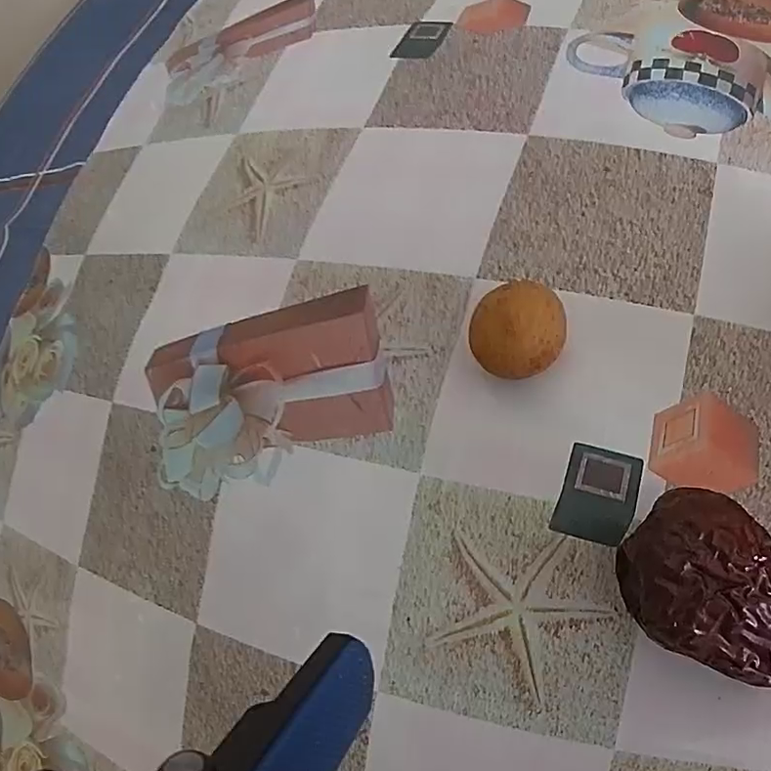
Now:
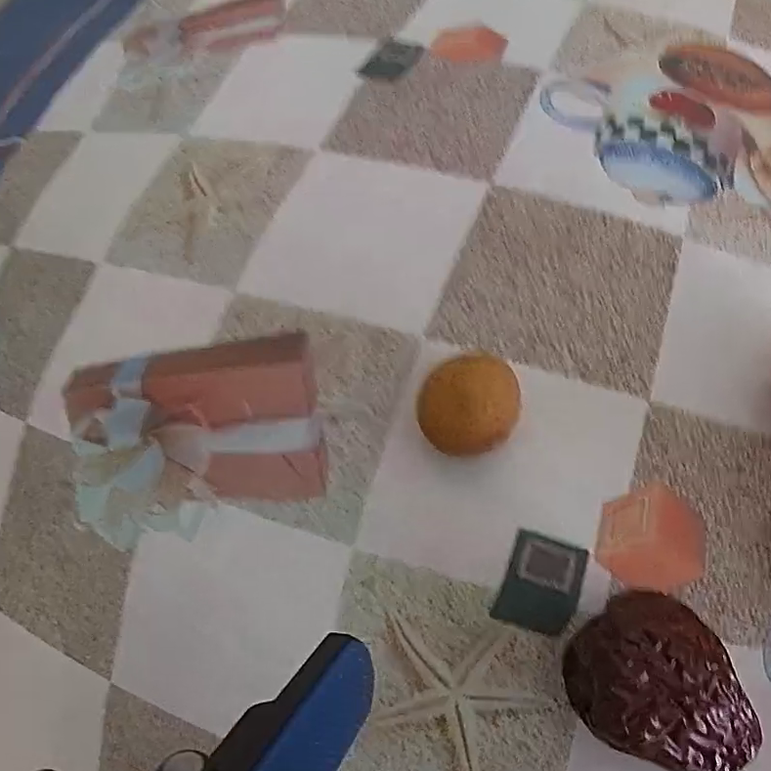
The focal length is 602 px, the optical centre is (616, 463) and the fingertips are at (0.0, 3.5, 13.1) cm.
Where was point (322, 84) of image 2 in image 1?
[361, 69]
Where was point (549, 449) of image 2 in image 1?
[598, 366]
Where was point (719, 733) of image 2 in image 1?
out of view
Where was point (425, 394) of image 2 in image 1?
[474, 325]
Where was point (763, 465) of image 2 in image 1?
out of view
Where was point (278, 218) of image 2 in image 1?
[332, 192]
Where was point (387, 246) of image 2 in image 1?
[435, 203]
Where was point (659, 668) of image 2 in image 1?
[703, 558]
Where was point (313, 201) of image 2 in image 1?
[364, 172]
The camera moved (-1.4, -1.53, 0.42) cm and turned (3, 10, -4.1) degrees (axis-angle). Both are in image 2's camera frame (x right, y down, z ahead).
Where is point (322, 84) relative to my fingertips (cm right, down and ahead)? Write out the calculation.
In image 1: (361, 69)
Lens distortion: too large to triangulate
Depth by eye ≈ 17.4 cm
Right of the camera ≈ -11.1 cm
Down from the camera ≈ -14.3 cm
Offset = (right, down, depth) − fingertips = (-11.1, -14.3, 17.4) − (0.0, 3.5, 13.1) = (-11.1, -17.8, 4.3) cm
Would the fingertips close on that exact spot? no
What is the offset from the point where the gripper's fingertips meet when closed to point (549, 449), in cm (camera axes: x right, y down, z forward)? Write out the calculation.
In image 1: (598, 366)
Lens distortion: small
Without the rotation = (598, 366) rotated by (-3, -10, 4.1) degrees = (498, 392)
Parallax in y = 392 − 449 = -57 px
Pixels from centre = 392 − 463 = -71 px
Depth = (focal length × move down − pixels from centre × move ahead) / parallax = (602 × (-1.53) − (-71) × 0.42) / (-57) = (-921.06 − (-29.82)) / (-57) = -891.24 / (-57) = 15.6 cm
Right of the camera = (x − centre x) × depth / focal length = (549 − 616) × 15.6 / 602 = -1.7 cm
Down from the camera = (y − centre y) × depth / focal length = (449 − 463) × 15.6 / 602 = -0.4 cm
Offset = (right, down, depth) − fingertips = (-1.7, -0.4, 15.6) − (0.0, 3.5, 13.1) = (-1.7, -3.9, 2.5) cm
Would the fingertips close on that exact spot? no
